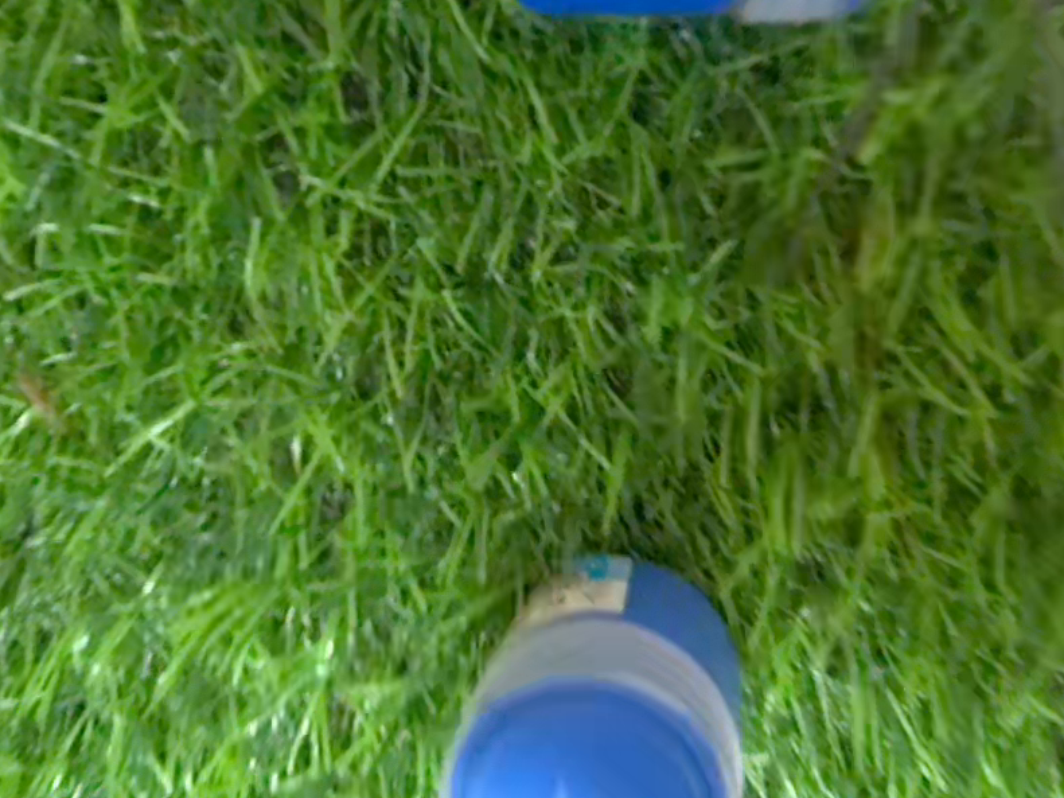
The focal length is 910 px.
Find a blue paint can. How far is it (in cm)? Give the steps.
Location: (589, 779)
Opposite edges: (449, 760), (740, 760)
Size in the image = 740 - 449 = 291 px
Actual size ≈ 3.4 cm
Depth = focal length * actual size / size in the image = 910 * 3.4 / 291 = 10.6 cm
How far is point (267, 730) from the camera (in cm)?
13.2
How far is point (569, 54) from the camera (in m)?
0.11
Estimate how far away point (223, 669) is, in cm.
12.9
